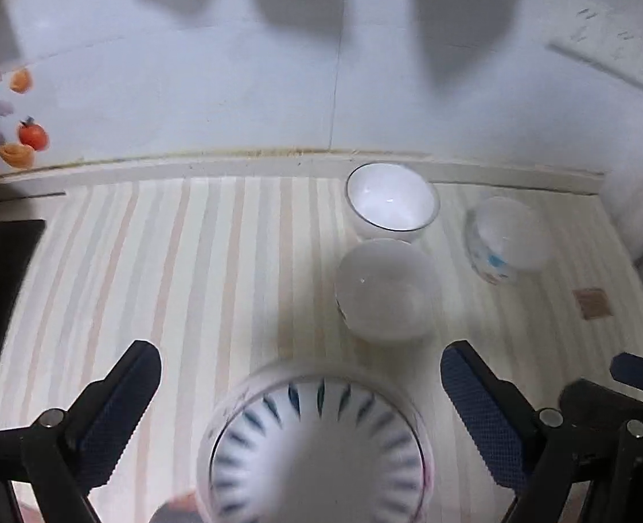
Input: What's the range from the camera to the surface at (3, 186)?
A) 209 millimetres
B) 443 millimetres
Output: B) 443 millimetres
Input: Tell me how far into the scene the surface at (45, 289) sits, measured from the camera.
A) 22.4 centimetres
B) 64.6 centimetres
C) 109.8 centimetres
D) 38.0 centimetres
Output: D) 38.0 centimetres
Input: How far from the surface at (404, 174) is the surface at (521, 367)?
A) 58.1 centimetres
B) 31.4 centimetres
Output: B) 31.4 centimetres
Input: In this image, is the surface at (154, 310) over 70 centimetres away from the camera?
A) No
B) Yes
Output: A) No
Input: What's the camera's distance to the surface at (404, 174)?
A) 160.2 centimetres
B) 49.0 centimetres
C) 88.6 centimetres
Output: B) 49.0 centimetres
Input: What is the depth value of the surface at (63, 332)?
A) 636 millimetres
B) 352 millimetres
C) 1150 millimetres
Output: B) 352 millimetres
